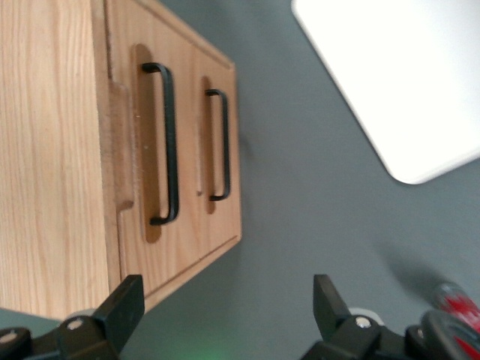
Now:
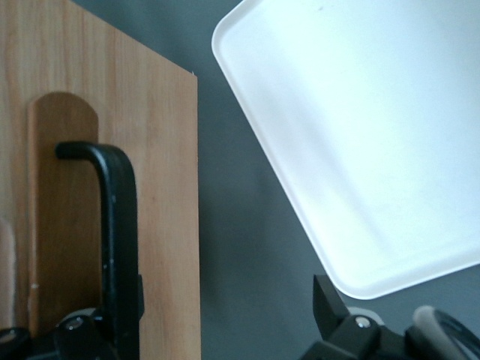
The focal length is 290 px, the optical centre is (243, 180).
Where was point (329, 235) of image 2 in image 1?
[390, 146]
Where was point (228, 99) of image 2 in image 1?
[308, 48]
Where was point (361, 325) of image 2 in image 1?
on the gripper
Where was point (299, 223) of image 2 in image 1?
[366, 139]
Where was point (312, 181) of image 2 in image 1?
[378, 107]
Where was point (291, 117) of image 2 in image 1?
[362, 60]
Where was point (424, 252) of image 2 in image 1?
[459, 151]
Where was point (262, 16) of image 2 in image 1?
out of view
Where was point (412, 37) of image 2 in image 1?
out of view
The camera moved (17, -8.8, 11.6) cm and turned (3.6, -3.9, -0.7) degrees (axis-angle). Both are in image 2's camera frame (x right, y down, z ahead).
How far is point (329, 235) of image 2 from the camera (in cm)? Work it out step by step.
In image 1: (390, 146)
Lens distortion: small
Corrected for the turn = (390, 146) rotated by (-3.6, 3.9, 0.7) degrees = (415, 165)
Disparity in x = 415 - 329 = 86 px
Pixels from centre = 415 - 243 = 172 px
Depth = (focal length * move right - pixels from centre * move ahead) / disparity = (290 * 17 - 172 * 11.6) / 86 = (4930 - 1995.2) / 86 = 2934.8 / 86 = 34.1 cm
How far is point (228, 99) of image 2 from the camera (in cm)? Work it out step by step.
In image 1: (308, 48)
Lens distortion: small
Corrected for the turn = (308, 48) rotated by (-3.6, 3.9, 0.7) degrees = (329, 68)
Disparity in x = 329 - 228 = 101 px
Pixels from centre = 329 - 243 = 86 px
Depth = (focal length * move right - pixels from centre * move ahead) / disparity = (290 * 17 - 86 * 11.6) / 101 = (4930 - 997.6) / 101 = 3932.4 / 101 = 38.9 cm
